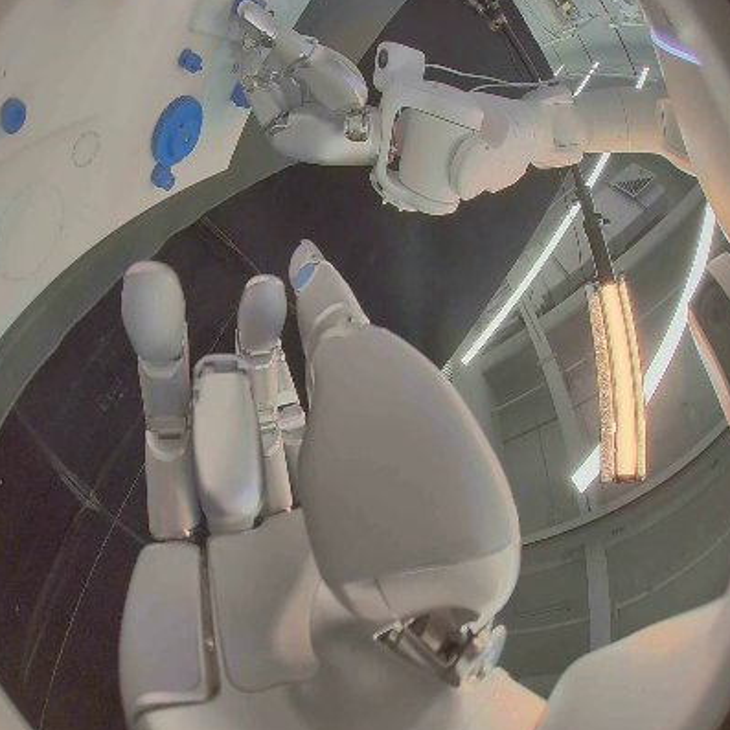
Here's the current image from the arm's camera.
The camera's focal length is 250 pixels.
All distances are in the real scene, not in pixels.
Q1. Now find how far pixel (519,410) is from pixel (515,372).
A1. 14.1 in

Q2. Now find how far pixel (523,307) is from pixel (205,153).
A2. 119.8 in

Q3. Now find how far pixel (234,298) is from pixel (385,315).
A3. 27.0 in

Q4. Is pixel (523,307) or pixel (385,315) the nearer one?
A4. pixel (385,315)

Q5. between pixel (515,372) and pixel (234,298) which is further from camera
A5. pixel (515,372)

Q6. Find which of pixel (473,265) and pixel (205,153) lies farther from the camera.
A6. pixel (473,265)

